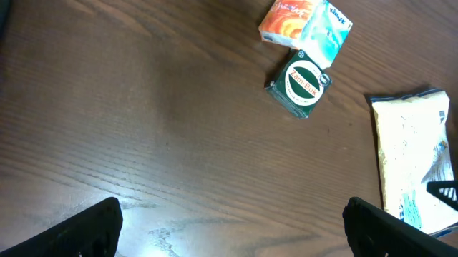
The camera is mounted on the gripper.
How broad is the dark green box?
0.060 m
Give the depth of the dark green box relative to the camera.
0.285 m
